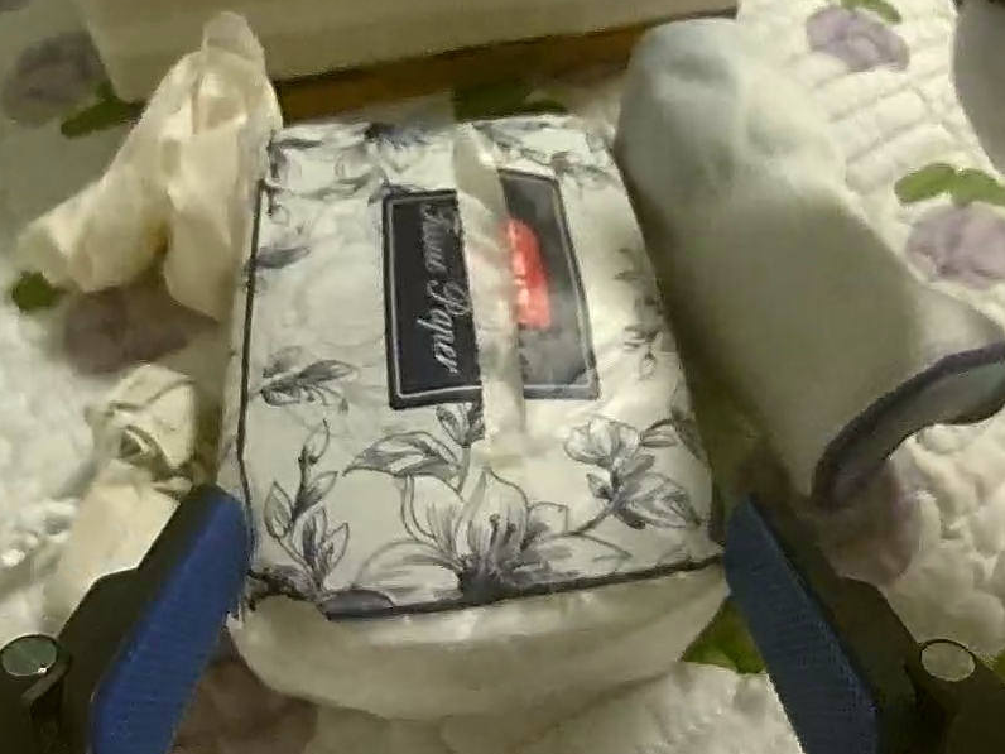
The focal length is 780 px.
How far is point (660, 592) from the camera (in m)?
0.109
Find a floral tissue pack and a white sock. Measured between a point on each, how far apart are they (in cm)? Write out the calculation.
Floral tissue pack: at (472, 360), depth ≈ 12.8 cm
White sock: at (788, 259), depth ≈ 13.7 cm
Offset across the image ≈ 6.1 cm
Depth offset = 13.7 − 12.8 = 0.9 cm
Straight-line distance = √(offset across the image² + depth offset²) = √(6.1² + 0.9²) = 6.2 cm
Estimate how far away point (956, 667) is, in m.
0.066
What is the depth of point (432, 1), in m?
0.213
